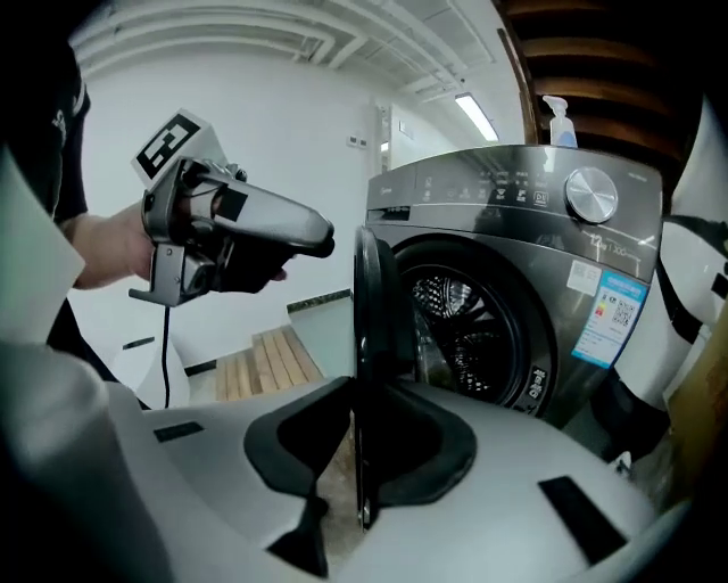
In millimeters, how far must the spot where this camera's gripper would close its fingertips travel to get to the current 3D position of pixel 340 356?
1025

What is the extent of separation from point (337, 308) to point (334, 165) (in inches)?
49.21

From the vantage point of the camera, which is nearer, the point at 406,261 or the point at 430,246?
the point at 430,246

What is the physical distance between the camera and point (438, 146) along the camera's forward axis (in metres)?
1.76

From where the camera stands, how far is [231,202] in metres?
0.08

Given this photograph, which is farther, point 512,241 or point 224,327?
point 224,327

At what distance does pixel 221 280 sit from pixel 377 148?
1884mm

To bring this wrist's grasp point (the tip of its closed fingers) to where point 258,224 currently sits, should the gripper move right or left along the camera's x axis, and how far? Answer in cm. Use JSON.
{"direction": "left", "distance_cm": 6.0}

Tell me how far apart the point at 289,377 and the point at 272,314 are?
633 mm

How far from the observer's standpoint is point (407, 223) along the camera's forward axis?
33.4 cm

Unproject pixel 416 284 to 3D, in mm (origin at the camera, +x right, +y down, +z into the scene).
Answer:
(110, -22, 363)

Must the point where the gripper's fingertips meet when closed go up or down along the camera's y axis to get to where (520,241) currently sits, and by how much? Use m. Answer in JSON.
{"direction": "up", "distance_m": 0.120}

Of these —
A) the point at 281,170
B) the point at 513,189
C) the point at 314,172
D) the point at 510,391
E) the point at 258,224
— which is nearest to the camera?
the point at 258,224

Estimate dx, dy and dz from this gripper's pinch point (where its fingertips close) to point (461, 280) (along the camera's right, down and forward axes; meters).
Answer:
(0.169, -0.076, 0.165)

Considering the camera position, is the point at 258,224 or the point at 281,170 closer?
the point at 258,224

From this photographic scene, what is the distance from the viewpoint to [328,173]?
1.23 meters

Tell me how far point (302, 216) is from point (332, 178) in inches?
59.36

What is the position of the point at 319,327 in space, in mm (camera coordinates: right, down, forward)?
(-373, 264, 1327)

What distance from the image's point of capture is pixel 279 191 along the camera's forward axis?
1.08 meters

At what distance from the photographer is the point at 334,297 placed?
5.464ft

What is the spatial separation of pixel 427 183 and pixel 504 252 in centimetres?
18.2

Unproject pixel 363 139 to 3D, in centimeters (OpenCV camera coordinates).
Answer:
(-2.4, -142.4, 127.0)

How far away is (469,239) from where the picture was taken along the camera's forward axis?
0.770ft

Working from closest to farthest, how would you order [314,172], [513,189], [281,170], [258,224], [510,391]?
1. [258,224]
2. [513,189]
3. [510,391]
4. [281,170]
5. [314,172]

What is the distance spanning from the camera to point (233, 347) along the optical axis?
1.19 m

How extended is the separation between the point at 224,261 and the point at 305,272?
1343mm

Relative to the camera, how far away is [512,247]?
0.18m
